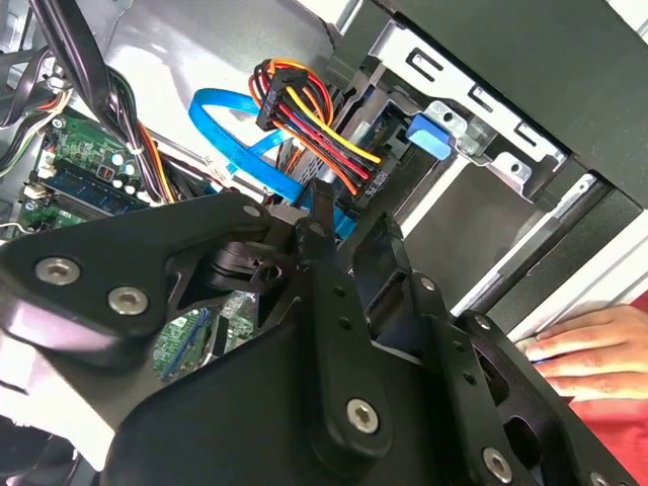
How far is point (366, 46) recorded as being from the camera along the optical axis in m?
0.121

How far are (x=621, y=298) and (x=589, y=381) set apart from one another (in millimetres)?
103

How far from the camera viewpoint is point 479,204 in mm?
226

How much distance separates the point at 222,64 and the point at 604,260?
15.31 inches

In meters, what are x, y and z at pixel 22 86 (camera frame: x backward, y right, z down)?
(-0.197, -0.149, -0.076)

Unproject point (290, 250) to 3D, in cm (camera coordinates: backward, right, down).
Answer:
(-11.7, -0.9, 0.3)

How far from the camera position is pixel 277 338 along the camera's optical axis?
82mm

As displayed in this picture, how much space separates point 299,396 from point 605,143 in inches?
5.38

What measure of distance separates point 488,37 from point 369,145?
5.5cm

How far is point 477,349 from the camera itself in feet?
0.369

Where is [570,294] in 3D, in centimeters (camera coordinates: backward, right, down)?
(-40.6, 25.3, 5.5)

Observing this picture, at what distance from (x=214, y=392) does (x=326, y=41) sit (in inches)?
10.43

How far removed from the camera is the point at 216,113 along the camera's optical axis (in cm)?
29.2

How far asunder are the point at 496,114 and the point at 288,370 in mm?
111

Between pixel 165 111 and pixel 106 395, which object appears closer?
pixel 106 395

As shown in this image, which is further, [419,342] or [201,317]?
[201,317]

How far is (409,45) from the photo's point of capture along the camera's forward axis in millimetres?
122

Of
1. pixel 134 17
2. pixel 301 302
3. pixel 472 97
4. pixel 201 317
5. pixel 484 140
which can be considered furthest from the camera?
pixel 201 317

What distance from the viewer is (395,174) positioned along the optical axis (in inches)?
6.31

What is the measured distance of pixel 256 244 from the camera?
4.18 inches

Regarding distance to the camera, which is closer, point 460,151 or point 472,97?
point 472,97

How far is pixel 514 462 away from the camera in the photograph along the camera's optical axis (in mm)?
69

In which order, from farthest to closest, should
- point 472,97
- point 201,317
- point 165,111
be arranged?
point 201,317 > point 165,111 > point 472,97
